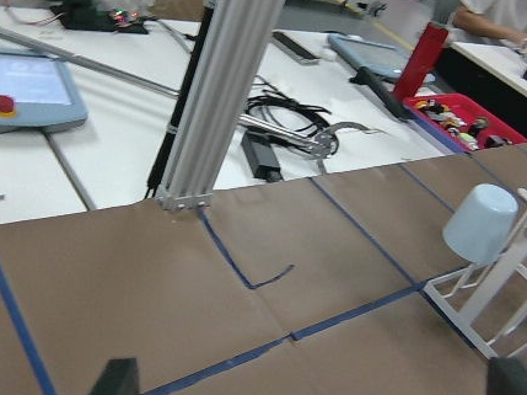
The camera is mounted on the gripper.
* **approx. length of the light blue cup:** 4 inches
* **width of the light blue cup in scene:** 3 inches
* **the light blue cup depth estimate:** 28 inches
